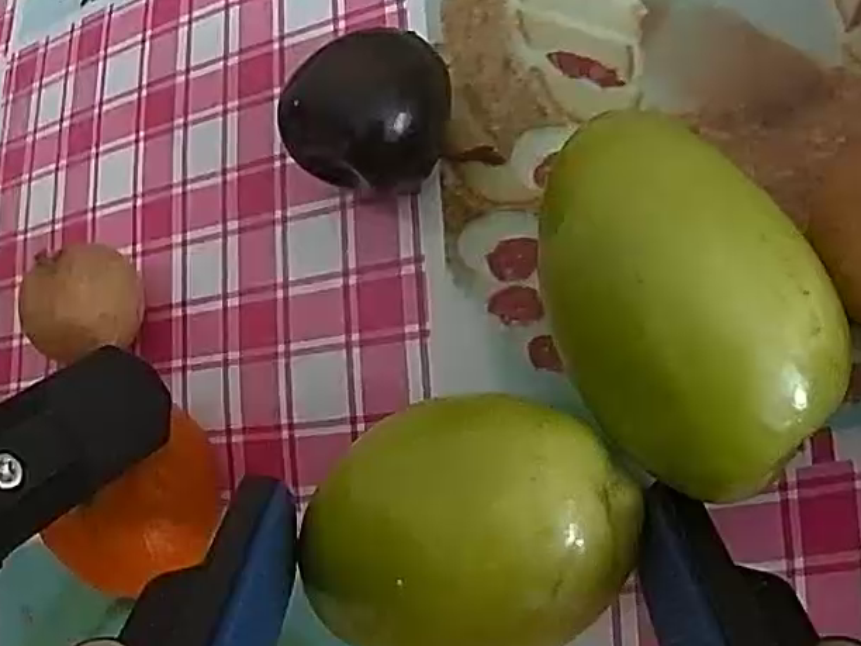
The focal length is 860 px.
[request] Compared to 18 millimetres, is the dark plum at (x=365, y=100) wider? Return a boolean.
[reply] true
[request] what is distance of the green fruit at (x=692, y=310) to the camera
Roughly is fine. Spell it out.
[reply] one hundred millimetres
